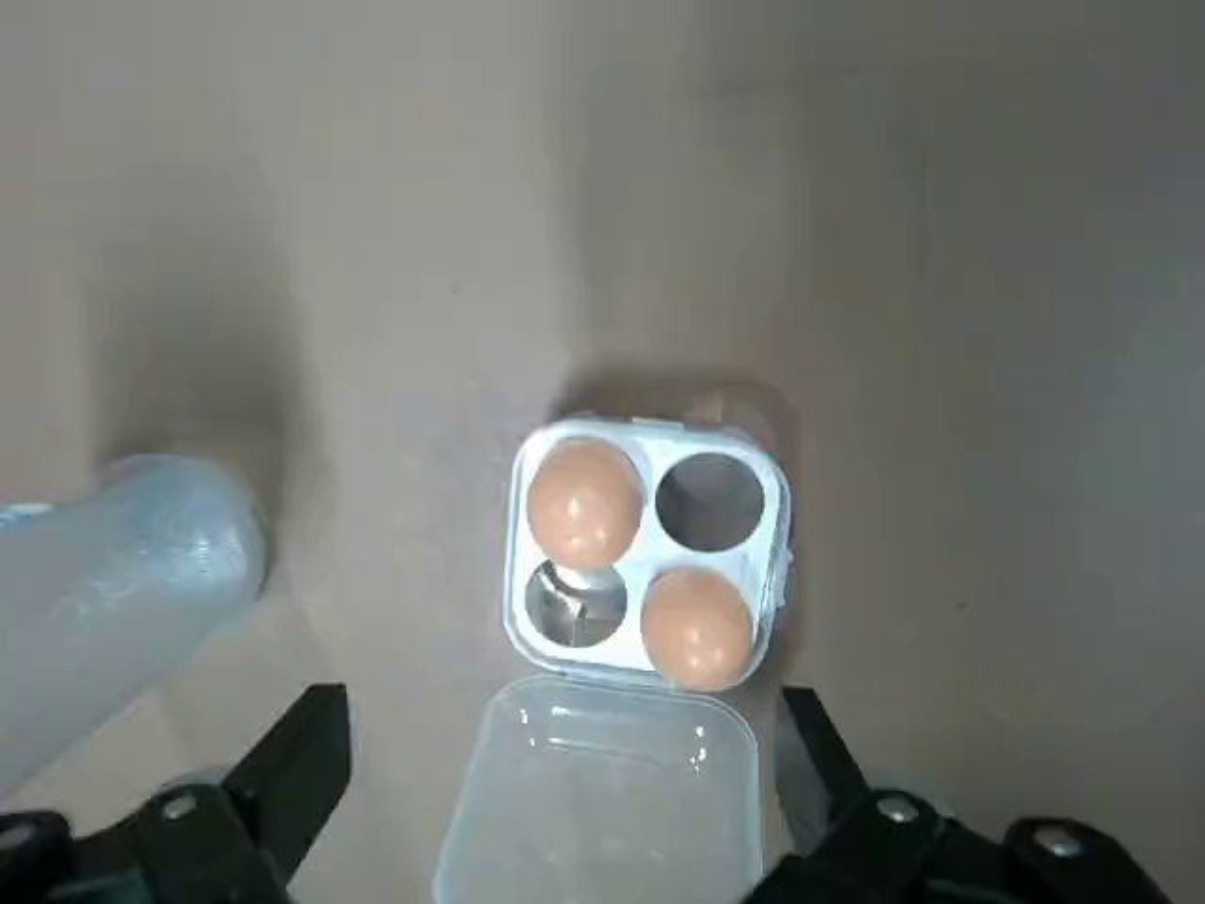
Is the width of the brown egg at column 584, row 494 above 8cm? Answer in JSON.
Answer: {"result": false}
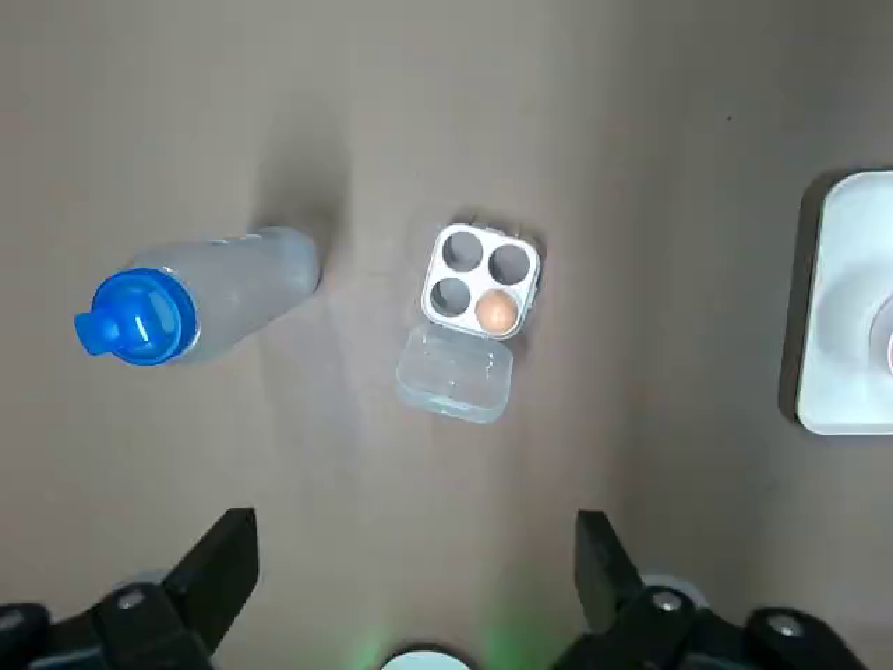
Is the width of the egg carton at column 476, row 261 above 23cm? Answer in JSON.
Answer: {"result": false}
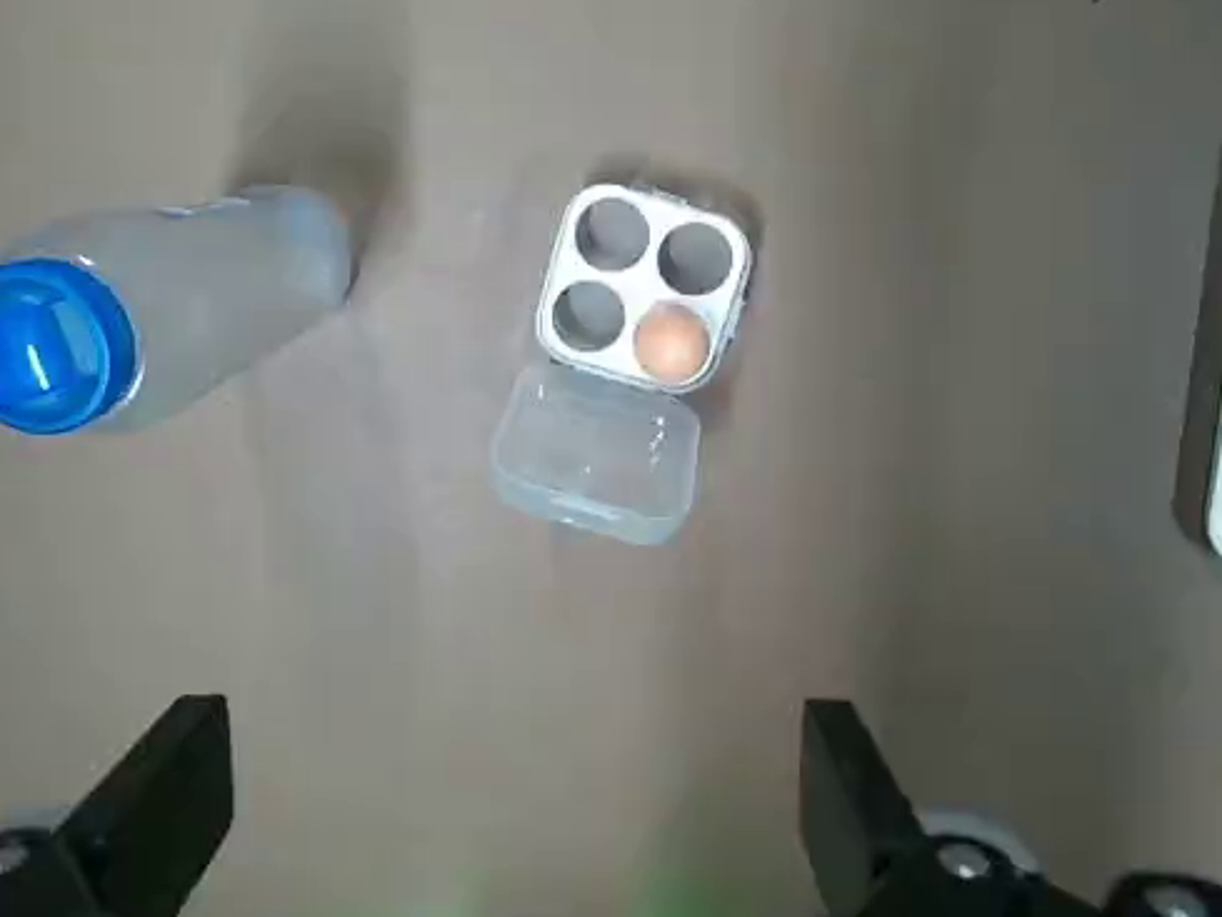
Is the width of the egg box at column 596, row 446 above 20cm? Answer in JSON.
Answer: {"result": false}
